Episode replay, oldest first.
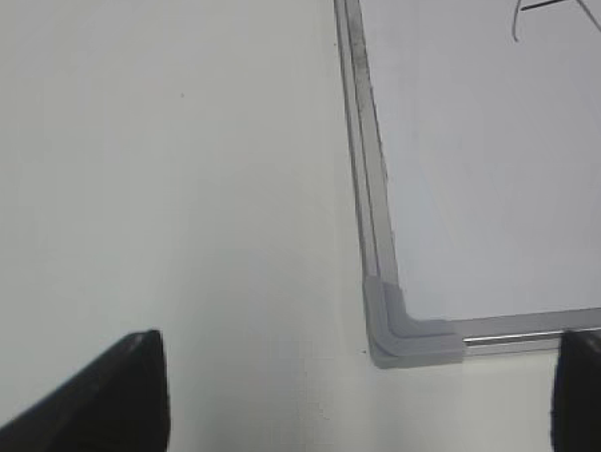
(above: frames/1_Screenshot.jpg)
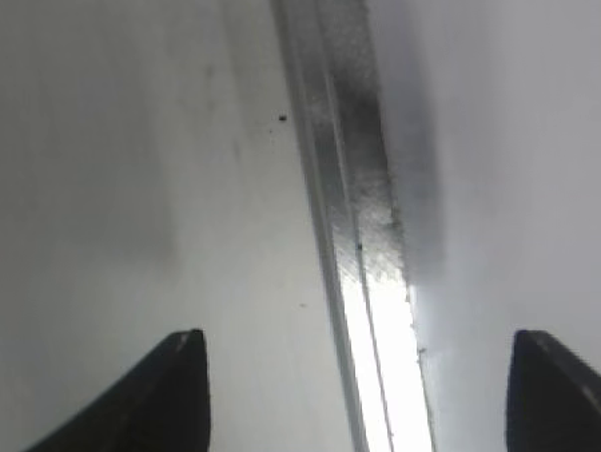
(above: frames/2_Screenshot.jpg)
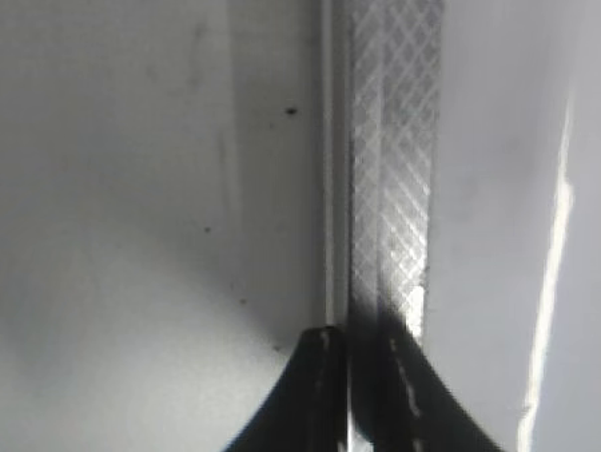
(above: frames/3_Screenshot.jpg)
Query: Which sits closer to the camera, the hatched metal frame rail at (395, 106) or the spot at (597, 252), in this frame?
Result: hatched metal frame rail at (395, 106)
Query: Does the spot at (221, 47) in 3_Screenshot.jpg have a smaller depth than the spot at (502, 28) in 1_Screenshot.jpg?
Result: yes
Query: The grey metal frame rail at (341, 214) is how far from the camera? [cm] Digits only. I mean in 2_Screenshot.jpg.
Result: 16.5
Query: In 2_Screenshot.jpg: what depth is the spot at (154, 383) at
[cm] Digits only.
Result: 9.8
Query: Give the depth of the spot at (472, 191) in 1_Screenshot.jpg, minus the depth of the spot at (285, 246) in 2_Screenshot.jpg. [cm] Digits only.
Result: 22.4
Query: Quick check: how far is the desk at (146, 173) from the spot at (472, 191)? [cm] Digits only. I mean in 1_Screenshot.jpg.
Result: 20.7
